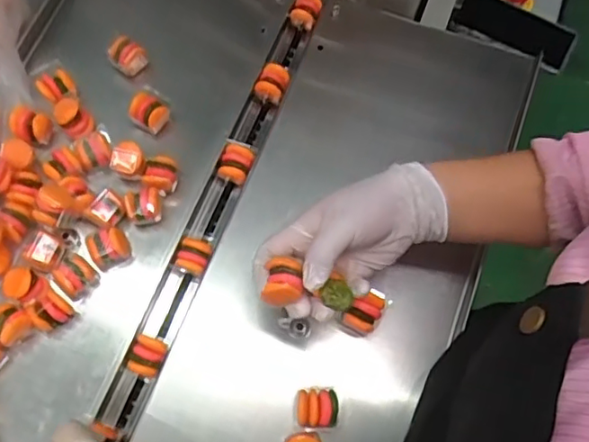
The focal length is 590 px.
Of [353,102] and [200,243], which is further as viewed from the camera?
[353,102]

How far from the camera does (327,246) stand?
0.432 m

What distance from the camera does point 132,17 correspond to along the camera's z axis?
0.841m

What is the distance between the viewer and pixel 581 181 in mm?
431

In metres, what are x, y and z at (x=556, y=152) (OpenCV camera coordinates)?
(0.198, -0.052, 0.454)

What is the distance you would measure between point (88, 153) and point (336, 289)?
273 millimetres

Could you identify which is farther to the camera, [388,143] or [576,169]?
[388,143]

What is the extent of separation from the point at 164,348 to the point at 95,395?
0.068 meters

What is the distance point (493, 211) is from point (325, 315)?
15.4 centimetres

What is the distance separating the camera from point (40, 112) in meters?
0.574

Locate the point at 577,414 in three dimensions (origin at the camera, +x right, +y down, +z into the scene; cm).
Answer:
(12.7, 8.7, 26.5)

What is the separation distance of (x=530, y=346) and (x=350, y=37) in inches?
24.55

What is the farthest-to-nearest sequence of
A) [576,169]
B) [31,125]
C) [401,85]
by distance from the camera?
1. [401,85]
2. [31,125]
3. [576,169]

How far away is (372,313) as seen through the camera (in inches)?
20.08

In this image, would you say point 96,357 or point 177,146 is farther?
point 177,146

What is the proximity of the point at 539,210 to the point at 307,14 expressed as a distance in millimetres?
342

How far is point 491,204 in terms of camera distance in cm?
46.0

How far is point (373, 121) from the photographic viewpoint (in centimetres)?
102.2

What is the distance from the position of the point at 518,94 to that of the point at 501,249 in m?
0.428

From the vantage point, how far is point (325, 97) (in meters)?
0.964

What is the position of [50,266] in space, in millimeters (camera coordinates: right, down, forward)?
(-218, 41, 517)

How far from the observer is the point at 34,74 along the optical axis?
0.570m

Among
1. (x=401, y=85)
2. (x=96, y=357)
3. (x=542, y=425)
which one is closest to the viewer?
(x=542, y=425)
